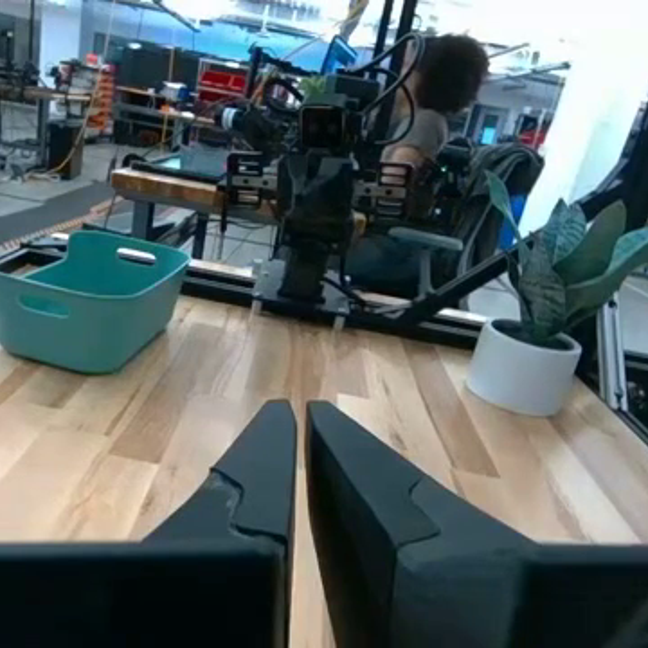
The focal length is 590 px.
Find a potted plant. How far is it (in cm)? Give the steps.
Location: (573, 267)
Edges: (482, 397), (623, 208)
Size in pixels = sqrt((623 - 482)^2 + (397 - 208)^2) = 236 px
Physical size ≈ 22.0 cm
Depth = focal length * physical size / size in pixels = 590 * 22.0 / 236 = 55.0 cm
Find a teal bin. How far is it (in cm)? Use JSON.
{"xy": [81, 312], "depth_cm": 47.7}
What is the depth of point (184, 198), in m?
1.707
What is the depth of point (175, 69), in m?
4.739
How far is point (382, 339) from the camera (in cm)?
72.7
